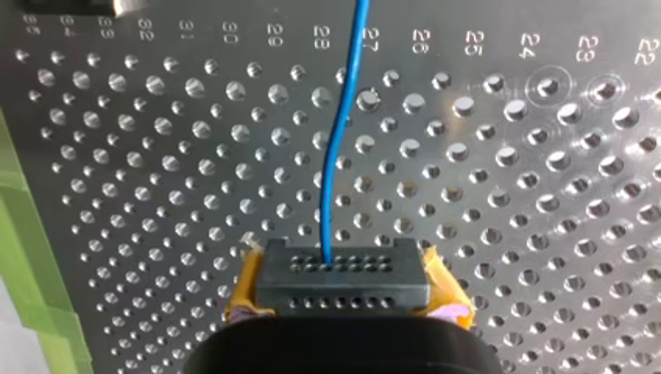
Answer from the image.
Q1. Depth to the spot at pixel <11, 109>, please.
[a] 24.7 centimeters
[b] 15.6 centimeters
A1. a

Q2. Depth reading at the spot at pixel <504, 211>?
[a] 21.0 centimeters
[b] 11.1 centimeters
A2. a

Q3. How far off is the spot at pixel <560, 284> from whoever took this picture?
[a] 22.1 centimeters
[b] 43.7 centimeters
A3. a

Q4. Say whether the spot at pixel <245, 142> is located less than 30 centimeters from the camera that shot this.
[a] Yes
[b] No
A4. a

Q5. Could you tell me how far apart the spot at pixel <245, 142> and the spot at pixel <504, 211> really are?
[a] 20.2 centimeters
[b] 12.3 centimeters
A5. b

